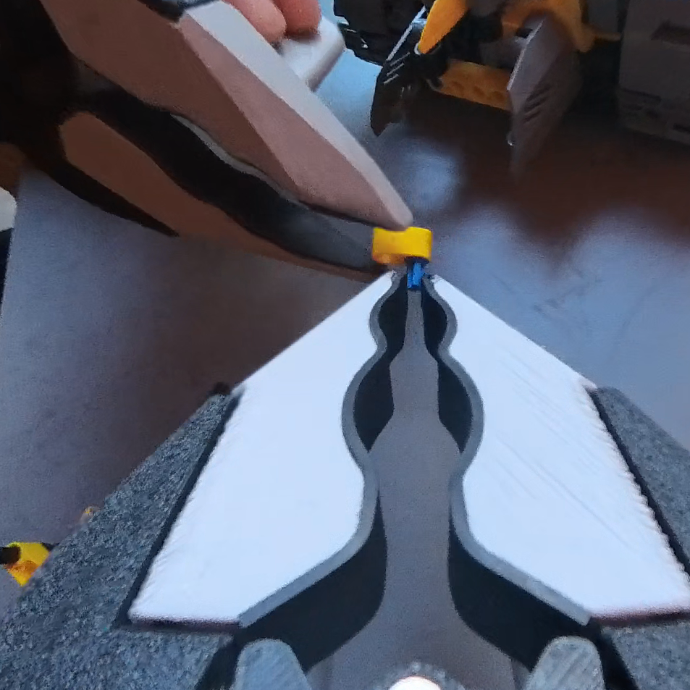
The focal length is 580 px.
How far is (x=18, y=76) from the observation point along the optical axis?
16.7cm

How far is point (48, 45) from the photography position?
0.17 metres

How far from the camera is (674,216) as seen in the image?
0.545ft

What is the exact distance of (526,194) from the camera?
19.3 cm

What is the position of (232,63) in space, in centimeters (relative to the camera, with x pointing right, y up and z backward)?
(-2.3, 6.1, -13.0)

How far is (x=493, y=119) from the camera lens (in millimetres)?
212

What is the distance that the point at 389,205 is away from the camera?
141mm

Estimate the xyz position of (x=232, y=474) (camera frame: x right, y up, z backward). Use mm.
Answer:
(-15, -18, -83)

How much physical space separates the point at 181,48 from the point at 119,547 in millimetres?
105

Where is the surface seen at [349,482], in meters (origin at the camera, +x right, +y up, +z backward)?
(0.001, -0.019, -0.080)

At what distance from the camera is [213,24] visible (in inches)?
5.13

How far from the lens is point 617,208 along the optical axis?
17.6cm

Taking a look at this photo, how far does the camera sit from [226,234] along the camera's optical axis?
0.545ft
